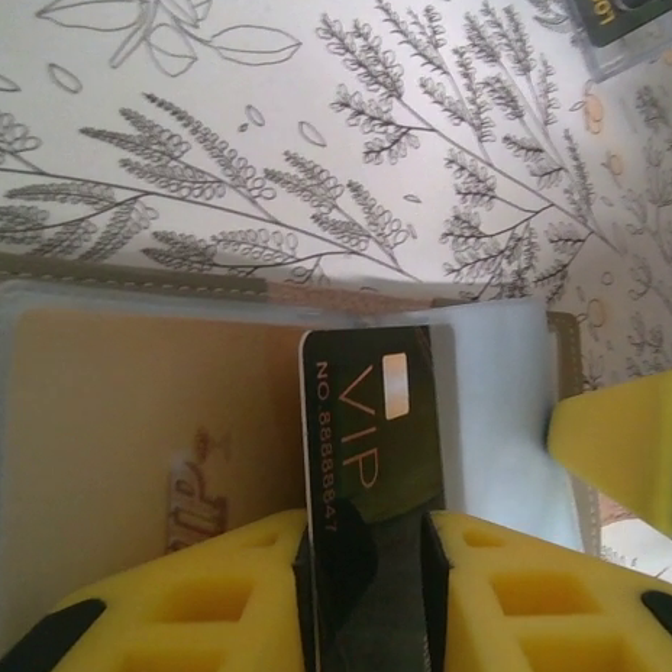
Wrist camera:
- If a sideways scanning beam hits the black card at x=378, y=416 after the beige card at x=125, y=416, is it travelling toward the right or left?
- right
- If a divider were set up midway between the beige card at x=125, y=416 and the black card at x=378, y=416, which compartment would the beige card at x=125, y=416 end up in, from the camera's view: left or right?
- left
